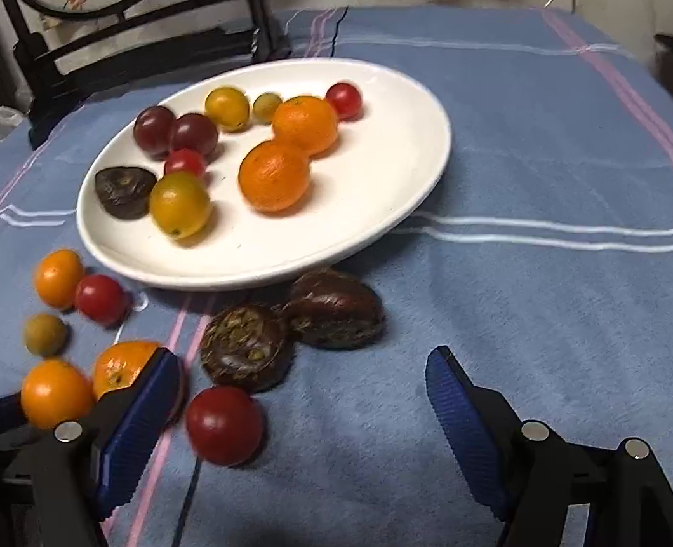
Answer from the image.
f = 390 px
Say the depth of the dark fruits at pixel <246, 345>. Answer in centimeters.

~16.2 cm

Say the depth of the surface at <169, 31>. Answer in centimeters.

~96.7 cm

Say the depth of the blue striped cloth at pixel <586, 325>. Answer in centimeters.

~16.4 cm

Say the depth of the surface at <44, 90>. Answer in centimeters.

~39.6 cm

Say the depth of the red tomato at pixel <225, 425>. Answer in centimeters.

~13.4 cm

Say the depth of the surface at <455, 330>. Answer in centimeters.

~17.5 cm

